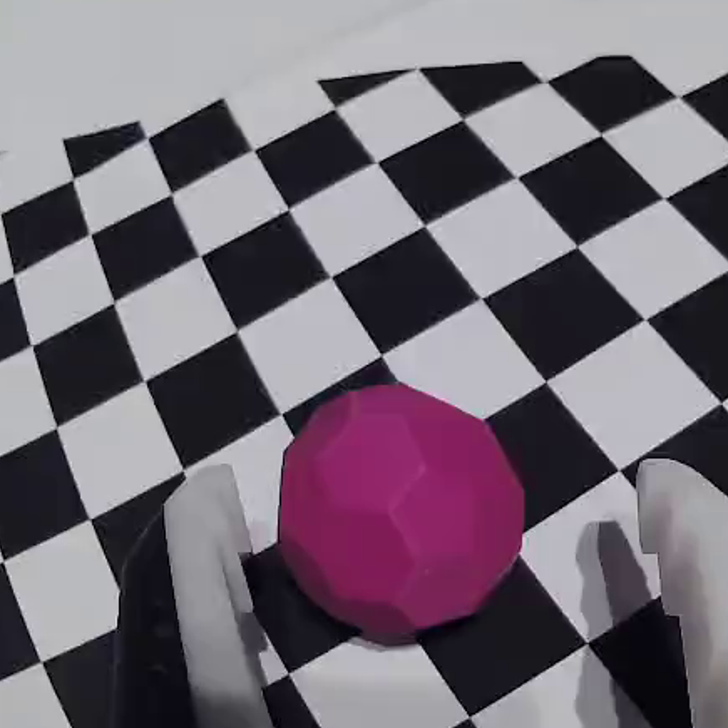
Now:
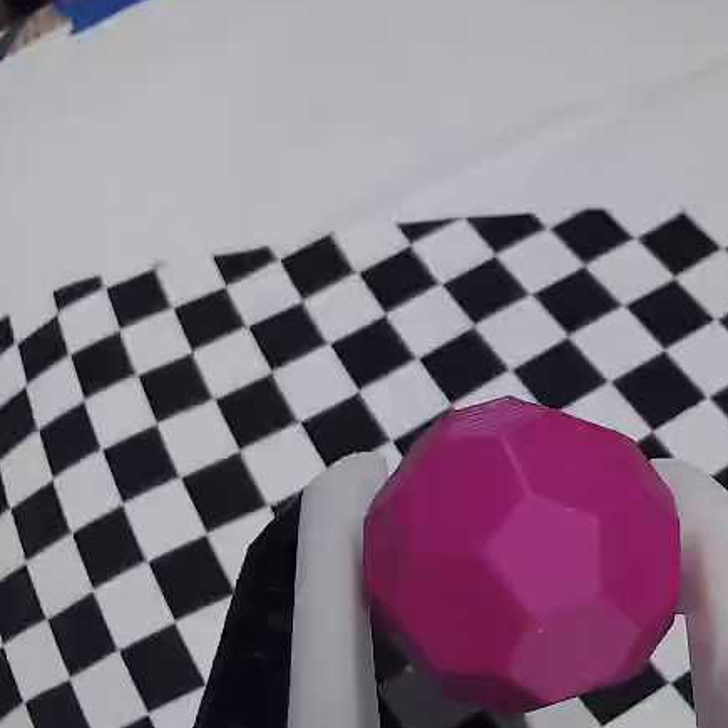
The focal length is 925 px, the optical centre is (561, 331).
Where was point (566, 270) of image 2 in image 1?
[571, 141]
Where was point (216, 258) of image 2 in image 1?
[66, 142]
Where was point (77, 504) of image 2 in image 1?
out of view
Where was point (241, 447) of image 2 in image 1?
[61, 422]
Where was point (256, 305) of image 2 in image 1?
[107, 205]
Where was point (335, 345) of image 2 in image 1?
[208, 258]
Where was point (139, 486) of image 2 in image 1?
out of view
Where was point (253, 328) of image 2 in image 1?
[96, 238]
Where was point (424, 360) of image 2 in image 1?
[341, 280]
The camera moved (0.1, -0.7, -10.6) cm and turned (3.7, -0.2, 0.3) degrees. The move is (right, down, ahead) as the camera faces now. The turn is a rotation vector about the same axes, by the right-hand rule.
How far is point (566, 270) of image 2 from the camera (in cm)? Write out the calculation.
Match in image 1: (571, 141)
Lens distortion: small
Corrected for the turn = (571, 141) rotated by (-3.7, 0.2, -0.3) degrees = (573, 202)
Shift in y = 202 − 270 = -68 px
Pixels from centre = 202 − 331 = -129 px
Depth = (focal length × move down − pixels from centre × move ahead) / shift = (925 × (-0.7) − (-129) × (-10.6)) / (-68) = (-647.5 − 1367.4) / (-68) = -2014.9 / (-68) = 29.6 cm
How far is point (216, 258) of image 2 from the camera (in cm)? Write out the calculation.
Match in image 1: (66, 142)
Lens distortion: too large to triangulate
Estimated depth ≈ 29.0 cm
